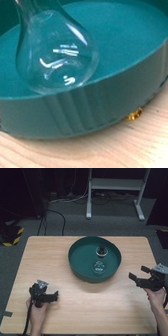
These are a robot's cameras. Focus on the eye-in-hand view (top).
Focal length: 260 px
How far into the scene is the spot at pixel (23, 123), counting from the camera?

The camera is 235 mm from the spot at pixel (23, 123).

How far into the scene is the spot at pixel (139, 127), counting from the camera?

The camera is 270 mm from the spot at pixel (139, 127).

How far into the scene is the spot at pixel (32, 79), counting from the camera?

The camera is 262 mm from the spot at pixel (32, 79).

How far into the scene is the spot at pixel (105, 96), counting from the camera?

The camera is 214 mm from the spot at pixel (105, 96).

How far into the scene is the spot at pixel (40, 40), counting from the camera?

The camera is 245 mm from the spot at pixel (40, 40).

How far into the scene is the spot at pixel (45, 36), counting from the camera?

The camera is 244 mm from the spot at pixel (45, 36).

